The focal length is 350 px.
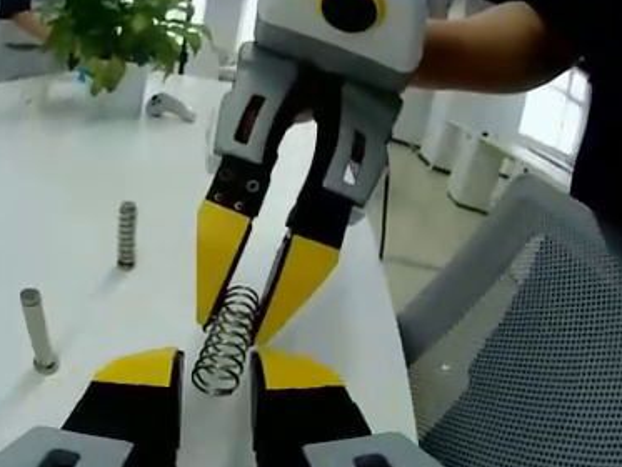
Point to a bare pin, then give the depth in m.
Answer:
(37, 329), 0.139 m

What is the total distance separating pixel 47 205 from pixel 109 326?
191mm

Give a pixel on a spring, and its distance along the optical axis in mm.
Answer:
[227, 342], 127 mm

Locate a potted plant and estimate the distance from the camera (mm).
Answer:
[114, 24], 526 mm

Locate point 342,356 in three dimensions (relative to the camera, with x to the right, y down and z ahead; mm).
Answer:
(26, 88, 245)

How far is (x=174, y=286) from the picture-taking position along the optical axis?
0.261 meters

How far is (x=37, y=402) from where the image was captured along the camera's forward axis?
13.2 centimetres

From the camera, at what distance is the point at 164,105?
72.4 cm

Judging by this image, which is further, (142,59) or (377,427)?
(142,59)

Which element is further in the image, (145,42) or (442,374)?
(145,42)

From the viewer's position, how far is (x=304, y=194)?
5.95 inches

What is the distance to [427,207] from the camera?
3.338m

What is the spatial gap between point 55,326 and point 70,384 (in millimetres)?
51

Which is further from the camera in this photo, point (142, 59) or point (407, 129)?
point (407, 129)

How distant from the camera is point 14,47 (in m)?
0.846

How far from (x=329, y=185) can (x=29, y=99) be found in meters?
0.736

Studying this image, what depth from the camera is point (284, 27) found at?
13.0cm

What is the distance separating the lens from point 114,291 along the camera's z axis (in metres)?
0.232

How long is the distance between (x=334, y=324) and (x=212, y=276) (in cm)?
16.5

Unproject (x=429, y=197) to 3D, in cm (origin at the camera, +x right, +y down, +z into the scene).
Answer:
(129.4, -34.7, 366.7)
